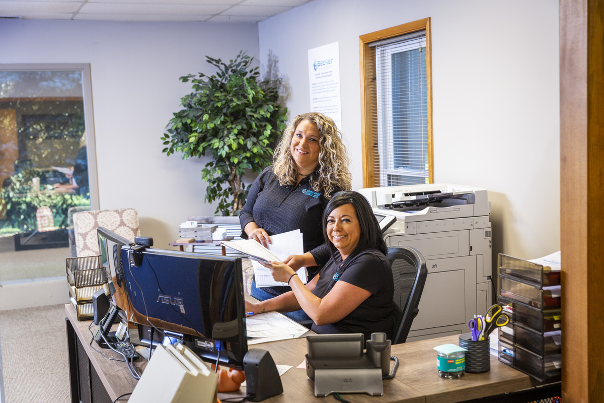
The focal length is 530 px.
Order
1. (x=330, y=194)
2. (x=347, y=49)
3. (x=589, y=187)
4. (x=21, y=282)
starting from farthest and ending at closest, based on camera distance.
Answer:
(x=21, y=282), (x=347, y=49), (x=330, y=194), (x=589, y=187)

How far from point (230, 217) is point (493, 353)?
3.47 meters

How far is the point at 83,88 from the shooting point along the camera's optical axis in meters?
5.16

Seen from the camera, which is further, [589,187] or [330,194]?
[330,194]

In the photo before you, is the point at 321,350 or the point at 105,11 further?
the point at 105,11

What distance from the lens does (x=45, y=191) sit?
16.9 feet

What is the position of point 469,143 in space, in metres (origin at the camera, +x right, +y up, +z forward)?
(1.06, 0.37, 3.38)

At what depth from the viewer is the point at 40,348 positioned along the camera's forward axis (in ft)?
13.2

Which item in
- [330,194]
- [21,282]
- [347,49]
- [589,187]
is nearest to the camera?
[589,187]

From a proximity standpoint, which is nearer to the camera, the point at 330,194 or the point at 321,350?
the point at 321,350

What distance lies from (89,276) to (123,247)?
0.67 meters

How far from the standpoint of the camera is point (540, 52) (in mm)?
2869

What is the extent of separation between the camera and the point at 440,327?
3143mm

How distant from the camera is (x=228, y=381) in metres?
1.49

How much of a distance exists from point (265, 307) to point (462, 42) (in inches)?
85.1

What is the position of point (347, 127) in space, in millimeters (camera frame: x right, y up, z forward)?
(378, 619, 4484)

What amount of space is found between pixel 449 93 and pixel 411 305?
191 centimetres

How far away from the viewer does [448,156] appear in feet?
11.6

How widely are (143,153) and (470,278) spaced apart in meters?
3.55

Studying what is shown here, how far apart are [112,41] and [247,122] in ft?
5.16

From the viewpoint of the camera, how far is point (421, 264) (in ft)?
6.77

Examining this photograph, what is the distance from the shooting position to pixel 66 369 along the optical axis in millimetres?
3631

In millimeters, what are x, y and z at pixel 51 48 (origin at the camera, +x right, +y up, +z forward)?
(-2342, 1429, 5000)
